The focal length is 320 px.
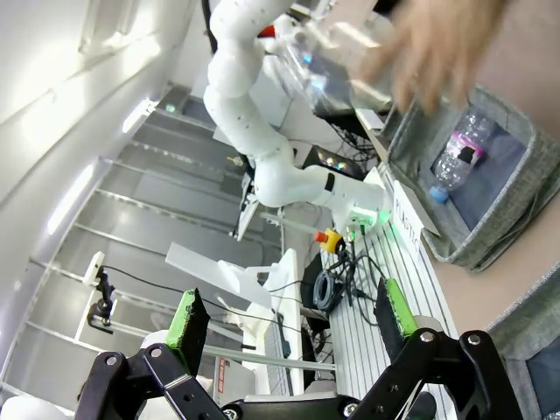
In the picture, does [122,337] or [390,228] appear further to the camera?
[122,337]

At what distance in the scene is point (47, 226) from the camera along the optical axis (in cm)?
244.0

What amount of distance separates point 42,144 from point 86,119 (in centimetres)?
78.2

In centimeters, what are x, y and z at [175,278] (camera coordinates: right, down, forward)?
(-105.6, 60.6, 291.6)

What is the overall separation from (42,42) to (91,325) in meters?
2.010

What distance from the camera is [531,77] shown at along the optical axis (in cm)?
34.6

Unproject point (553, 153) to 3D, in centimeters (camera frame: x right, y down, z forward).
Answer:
(30.6, -7.1, 26.3)

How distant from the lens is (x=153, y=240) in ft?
10.121

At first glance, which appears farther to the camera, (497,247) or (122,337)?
(122,337)

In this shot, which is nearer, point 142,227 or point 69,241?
point 69,241

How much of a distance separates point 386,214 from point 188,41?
16.112 feet

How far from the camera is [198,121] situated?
4712mm

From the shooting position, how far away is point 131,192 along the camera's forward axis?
11.041 ft

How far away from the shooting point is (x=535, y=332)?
0.865 ft

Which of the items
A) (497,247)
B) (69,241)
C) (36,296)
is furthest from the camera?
(69,241)

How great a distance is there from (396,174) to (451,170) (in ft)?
0.361

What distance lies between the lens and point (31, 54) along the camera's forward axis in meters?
1.405

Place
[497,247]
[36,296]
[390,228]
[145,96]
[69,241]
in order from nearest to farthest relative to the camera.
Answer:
[497,247], [390,228], [36,296], [69,241], [145,96]

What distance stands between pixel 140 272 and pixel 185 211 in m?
0.964

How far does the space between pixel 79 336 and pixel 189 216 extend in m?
1.795

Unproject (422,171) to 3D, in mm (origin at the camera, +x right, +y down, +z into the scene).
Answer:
(251, -82, 538)

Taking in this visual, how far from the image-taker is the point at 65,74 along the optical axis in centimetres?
192.5

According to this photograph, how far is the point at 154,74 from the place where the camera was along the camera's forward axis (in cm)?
413.6
